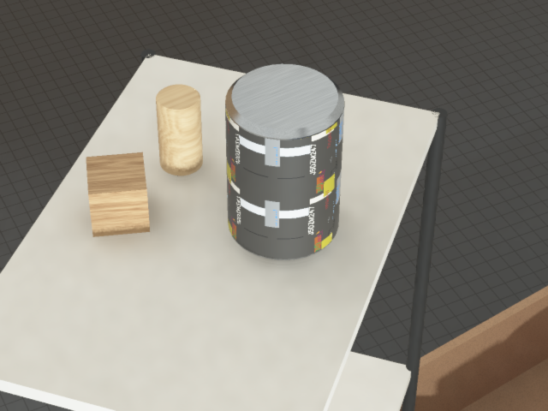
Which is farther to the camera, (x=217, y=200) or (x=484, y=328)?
(x=484, y=328)

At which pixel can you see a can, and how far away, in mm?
(283,160), 856 mm

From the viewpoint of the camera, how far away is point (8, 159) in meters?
1.876

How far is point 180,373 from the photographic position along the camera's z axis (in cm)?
84.6

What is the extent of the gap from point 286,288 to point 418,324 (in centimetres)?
30.4

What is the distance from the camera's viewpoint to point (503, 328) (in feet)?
4.949

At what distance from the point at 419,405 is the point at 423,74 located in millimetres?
662

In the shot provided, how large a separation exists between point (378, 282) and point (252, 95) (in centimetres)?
86.5

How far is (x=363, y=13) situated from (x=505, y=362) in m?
0.751

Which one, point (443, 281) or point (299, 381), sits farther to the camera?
point (443, 281)

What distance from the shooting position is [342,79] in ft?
6.597

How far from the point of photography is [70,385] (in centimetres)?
83.9

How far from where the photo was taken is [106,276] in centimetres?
90.7

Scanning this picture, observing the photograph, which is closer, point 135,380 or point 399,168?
point 135,380

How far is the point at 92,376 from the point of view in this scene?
33.24 inches

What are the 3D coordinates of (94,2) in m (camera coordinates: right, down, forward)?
(-0.275, -0.311, 2.153)

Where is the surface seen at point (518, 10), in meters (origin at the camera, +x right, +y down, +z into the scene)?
(0.372, -0.296, 2.141)

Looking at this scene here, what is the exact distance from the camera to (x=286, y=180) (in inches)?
34.12
